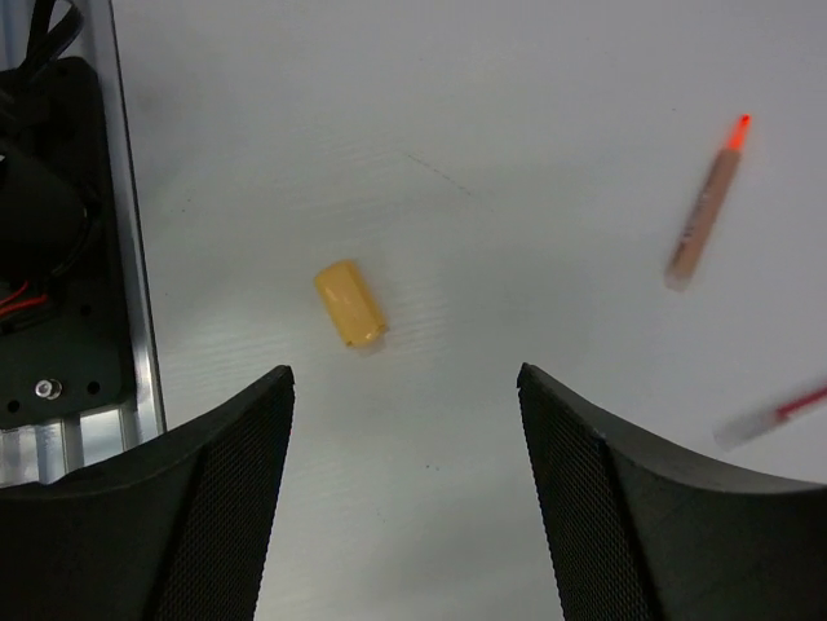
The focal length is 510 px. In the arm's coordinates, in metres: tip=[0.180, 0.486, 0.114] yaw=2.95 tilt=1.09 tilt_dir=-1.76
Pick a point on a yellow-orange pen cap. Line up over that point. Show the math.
Yellow-orange pen cap: at (352, 304)
Spot straight below the gripper: (408, 401)
Offset right in the picture ≈ -0.027 m
Offset up in the picture ≈ 0.046 m
Picture right, in the arm's axes = (cos(yaw), sin(yaw)) = (cos(2.95), sin(2.95)) = (-0.982, 0.190)
Picture up, in the arm's axes = (-sin(yaw), cos(yaw)) = (-0.190, -0.982)
Move = offset right × picture right + offset up × picture up = -0.027 × (-0.982, 0.190) + 0.046 × (-0.190, -0.982) = (0.018, -0.050) m
Target = tip + move = (0.180, 0.486) + (0.018, -0.050) = (0.198, 0.436) m
Distance to move = √(0.018² + (-0.050)²) = 0.053 m
Already lined up (within 0.02 m)? 0.053 ≥ 0.02, so no
